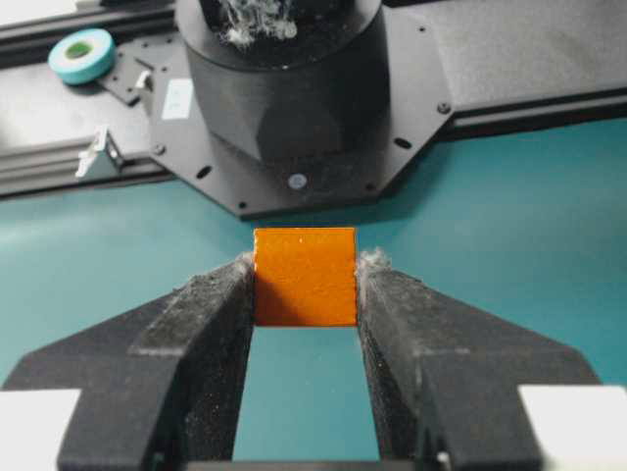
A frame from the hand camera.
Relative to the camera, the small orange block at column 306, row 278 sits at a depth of 15.7 cm.
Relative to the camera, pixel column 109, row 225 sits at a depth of 37.7 cm.
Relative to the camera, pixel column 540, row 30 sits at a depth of 40.8 cm.
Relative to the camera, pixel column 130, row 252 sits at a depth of 36.3 cm.
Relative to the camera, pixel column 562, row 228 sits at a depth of 33.5 cm.
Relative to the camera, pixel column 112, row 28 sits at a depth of 45.1 cm.
